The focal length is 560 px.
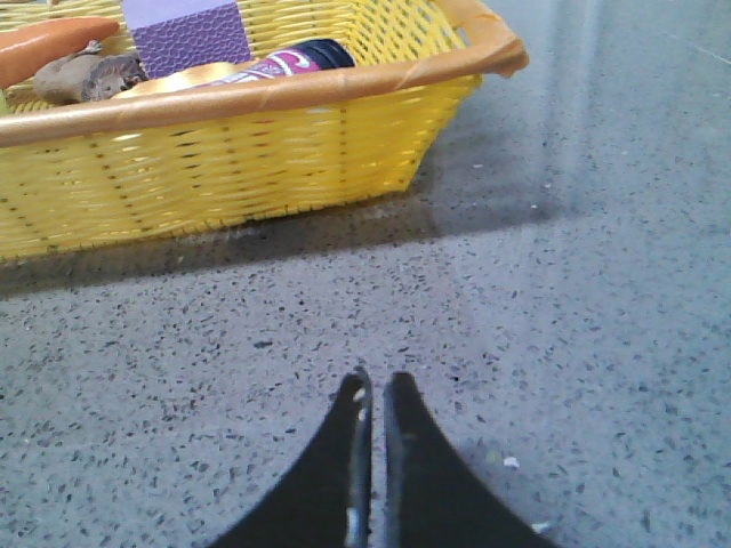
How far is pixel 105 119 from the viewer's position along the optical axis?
0.17 meters

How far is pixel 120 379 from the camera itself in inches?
7.26

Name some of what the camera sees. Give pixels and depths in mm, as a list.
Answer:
- pink label (304, 57): 246 mm
- yellow basket (229, 172): 204 mm

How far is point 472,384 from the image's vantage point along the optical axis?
17.1 centimetres

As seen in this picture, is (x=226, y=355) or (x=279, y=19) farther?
(x=279, y=19)

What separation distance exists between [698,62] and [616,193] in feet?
0.60

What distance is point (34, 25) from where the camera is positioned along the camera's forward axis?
0.37m

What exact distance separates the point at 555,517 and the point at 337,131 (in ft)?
0.44

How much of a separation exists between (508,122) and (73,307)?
0.24 metres

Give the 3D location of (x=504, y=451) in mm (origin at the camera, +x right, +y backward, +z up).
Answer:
(36, -153, -51)

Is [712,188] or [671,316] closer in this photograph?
[671,316]

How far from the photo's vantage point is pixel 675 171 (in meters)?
0.26

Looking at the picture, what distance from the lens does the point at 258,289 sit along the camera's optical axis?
0.22 meters

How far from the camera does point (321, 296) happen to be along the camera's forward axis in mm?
209

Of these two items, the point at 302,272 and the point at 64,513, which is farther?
the point at 302,272

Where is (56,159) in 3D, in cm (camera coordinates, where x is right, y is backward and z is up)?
(-10.2, -18.3, 3.3)

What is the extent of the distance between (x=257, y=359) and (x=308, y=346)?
0.02m

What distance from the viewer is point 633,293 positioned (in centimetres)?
19.7
